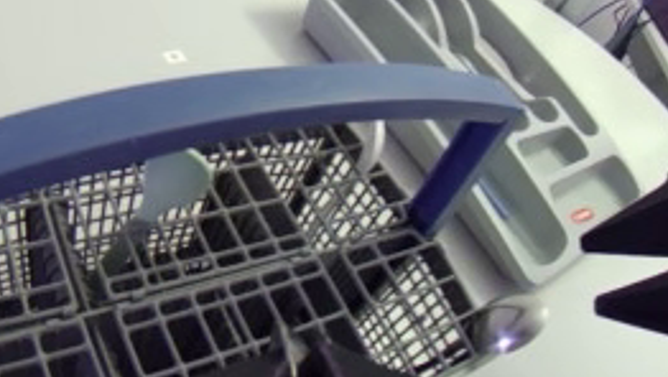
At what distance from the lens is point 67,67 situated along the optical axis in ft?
1.36

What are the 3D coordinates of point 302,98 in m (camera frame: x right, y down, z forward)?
(-0.008, -0.022, 0.141)

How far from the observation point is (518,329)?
234mm

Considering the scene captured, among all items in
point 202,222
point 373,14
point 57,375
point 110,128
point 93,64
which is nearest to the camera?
point 110,128

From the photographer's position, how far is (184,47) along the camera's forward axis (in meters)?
0.48

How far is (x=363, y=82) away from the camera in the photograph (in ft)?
0.52

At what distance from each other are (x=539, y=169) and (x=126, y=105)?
0.51m

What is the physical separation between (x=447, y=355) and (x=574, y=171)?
0.36m

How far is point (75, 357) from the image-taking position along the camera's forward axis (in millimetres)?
172

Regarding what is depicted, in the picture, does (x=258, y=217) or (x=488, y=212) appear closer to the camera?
(x=258, y=217)

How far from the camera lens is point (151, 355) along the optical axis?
18.9 centimetres

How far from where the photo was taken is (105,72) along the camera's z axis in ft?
1.40

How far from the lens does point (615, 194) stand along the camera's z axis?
1.995 feet

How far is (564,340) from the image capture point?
0.44 m

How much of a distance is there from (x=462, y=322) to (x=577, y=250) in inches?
10.34

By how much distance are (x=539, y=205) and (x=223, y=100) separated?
1.354 feet

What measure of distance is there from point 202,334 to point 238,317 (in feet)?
0.05

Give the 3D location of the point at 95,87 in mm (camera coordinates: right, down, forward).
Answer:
(-182, -79, 413)

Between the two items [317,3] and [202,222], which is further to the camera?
[317,3]

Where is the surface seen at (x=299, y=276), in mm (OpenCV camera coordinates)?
(-14, 36, 233)

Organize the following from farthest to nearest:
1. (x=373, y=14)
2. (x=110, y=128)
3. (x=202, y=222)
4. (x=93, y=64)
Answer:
(x=373, y=14), (x=93, y=64), (x=202, y=222), (x=110, y=128)

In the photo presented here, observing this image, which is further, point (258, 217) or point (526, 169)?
point (526, 169)

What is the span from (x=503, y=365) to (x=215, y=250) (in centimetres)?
25.9
